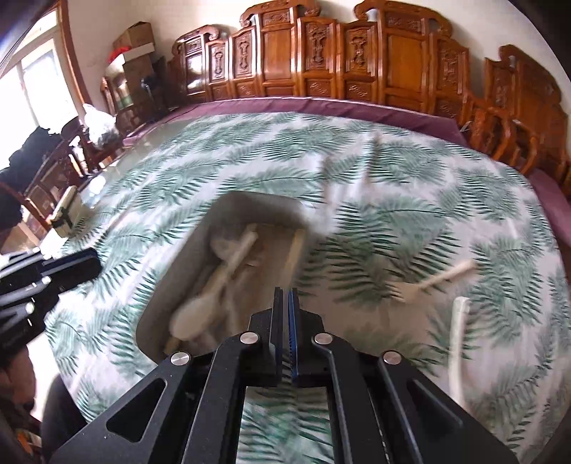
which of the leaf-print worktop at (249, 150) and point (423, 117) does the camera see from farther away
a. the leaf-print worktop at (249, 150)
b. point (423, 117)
b
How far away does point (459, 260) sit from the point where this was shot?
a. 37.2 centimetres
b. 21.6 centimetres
b
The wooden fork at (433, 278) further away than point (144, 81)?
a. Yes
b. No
b
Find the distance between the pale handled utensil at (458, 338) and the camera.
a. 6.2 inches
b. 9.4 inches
a
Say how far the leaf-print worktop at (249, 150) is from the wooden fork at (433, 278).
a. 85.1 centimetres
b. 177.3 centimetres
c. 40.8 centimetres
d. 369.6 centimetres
c
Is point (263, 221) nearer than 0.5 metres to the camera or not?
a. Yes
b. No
a
